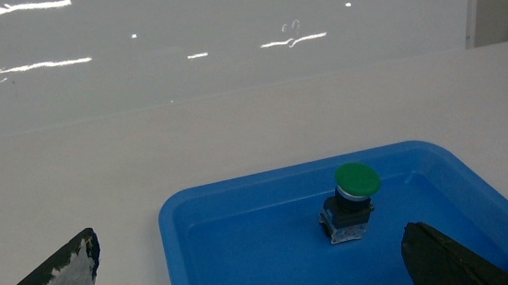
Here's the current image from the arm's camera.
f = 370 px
gap fingertips the green button (millimeters) = 235
